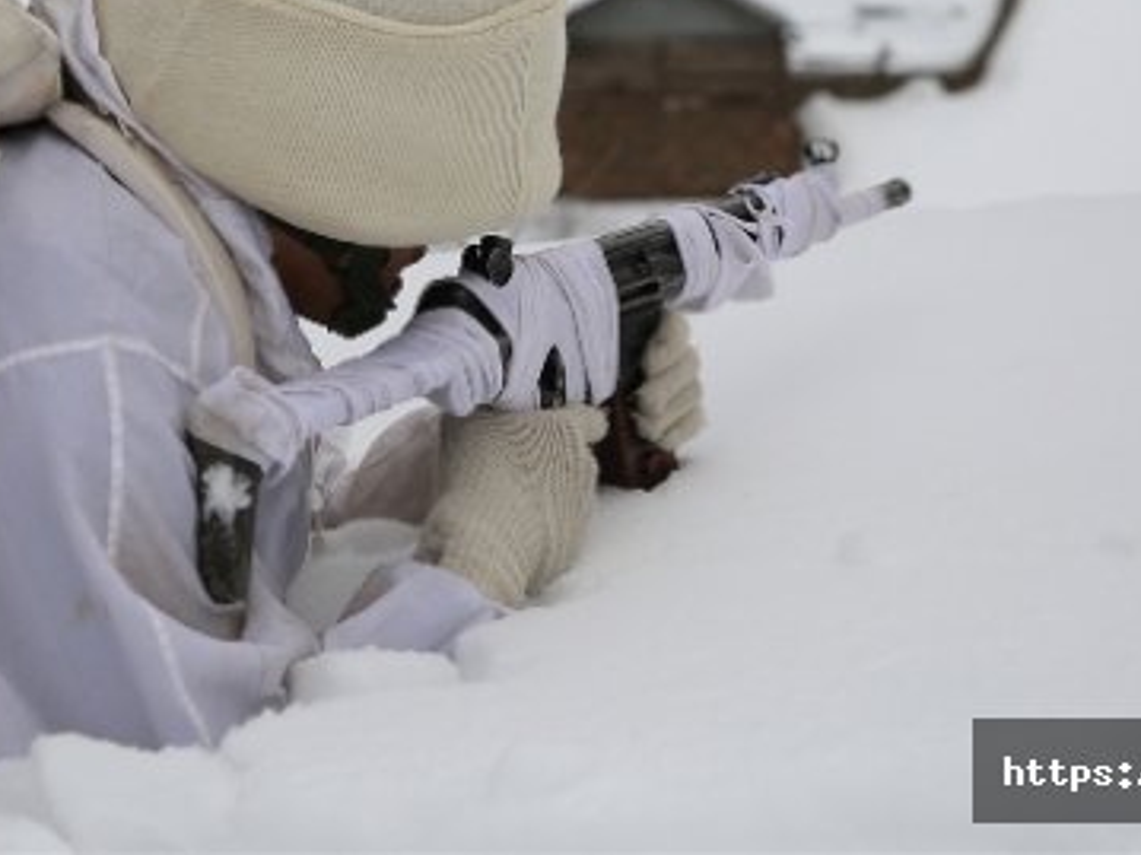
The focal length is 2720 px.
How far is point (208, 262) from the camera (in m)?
1.446
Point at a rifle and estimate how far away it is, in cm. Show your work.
Location: (548, 328)
Edge pixels: (204, 475), (904, 182)
Span in pixels = √((904 - 204)² + (475 - 182)²) = 759 px
Real span ≈ 46.8 cm
Depth = focal length × real span / span in pixels = 2720 × 46.8 / 759 = 167.7 cm
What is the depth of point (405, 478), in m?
1.736
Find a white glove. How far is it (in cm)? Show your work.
Location: (513, 497)
Edge pixels: (471, 583), (560, 408)
Span in pixels = √((560 - 471)² + (583 - 408)²) = 196 px
Real span ≈ 11.5 cm
Depth = focal length × real span / span in pixels = 2720 × 11.5 / 196 = 159.6 cm
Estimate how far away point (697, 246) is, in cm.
178.6
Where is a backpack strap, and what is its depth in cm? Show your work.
Location: (166, 211)
Edge pixels: (68, 100), (252, 363)
Span in pixels = √((252 - 68)² + (363 - 100)²) = 321 px
Real span ≈ 17.2 cm
Depth = focal length × real span / span in pixels = 2720 × 17.2 / 321 = 145.7 cm
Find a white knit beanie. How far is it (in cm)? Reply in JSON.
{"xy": [341, 42], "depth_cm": 142.7}
